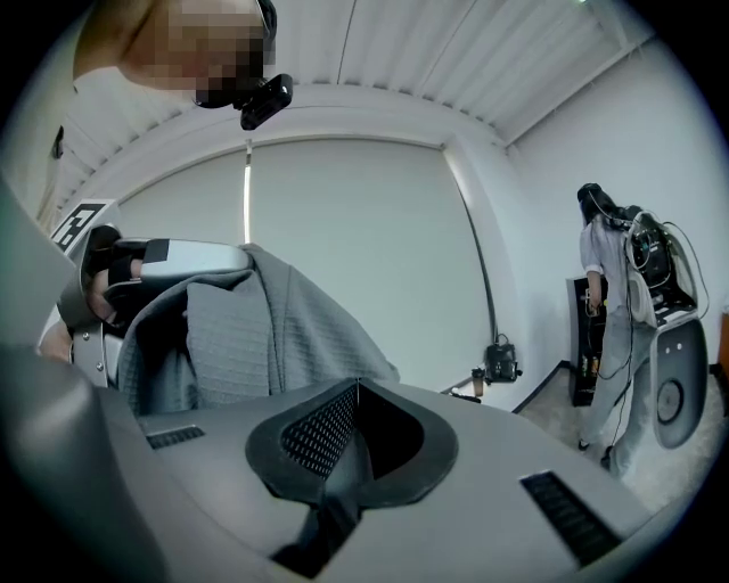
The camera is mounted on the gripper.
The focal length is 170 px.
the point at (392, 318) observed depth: 103.0 cm
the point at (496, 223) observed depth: 107.6 cm
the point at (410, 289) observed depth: 107.8 cm
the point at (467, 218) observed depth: 127.6 cm
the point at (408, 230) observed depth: 111.1 cm
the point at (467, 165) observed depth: 113.4 cm
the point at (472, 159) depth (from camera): 109.4 cm
